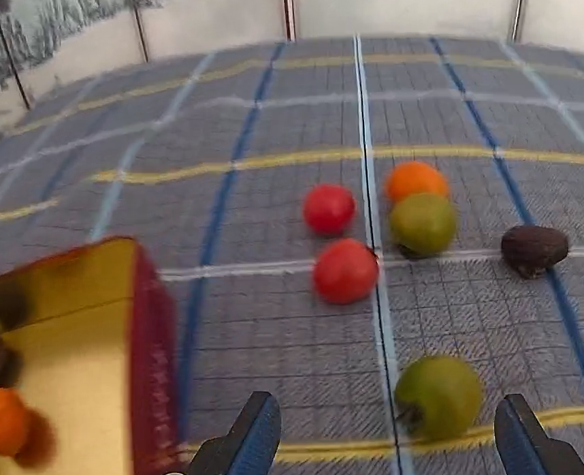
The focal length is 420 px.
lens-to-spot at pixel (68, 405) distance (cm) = 19.9
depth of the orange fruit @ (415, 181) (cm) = 24.1
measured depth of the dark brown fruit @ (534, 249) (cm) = 19.7
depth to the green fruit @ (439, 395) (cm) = 14.4
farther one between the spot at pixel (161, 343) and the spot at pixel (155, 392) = spot at pixel (161, 343)
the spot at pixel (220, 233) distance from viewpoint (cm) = 27.4
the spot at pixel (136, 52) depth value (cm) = 107.6
